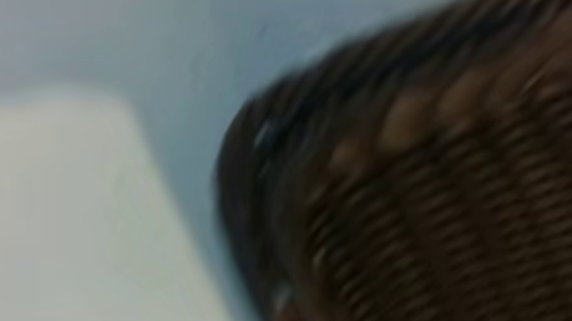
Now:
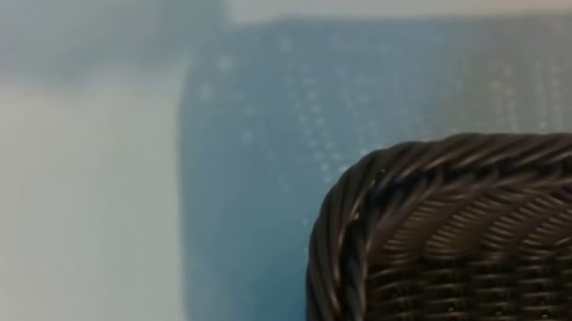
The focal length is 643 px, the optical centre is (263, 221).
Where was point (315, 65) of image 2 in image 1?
out of view
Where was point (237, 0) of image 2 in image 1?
out of view
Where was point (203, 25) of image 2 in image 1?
out of view
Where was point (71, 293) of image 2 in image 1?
out of view
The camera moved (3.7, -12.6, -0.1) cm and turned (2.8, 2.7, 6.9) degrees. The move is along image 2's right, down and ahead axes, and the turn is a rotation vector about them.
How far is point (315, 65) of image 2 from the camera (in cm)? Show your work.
In image 1: out of view, so can't triangulate
Depth by eye ≈ 20.4 cm
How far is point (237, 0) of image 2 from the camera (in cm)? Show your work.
In image 1: out of view, so can't triangulate
Depth by eye ≈ 19.7 cm
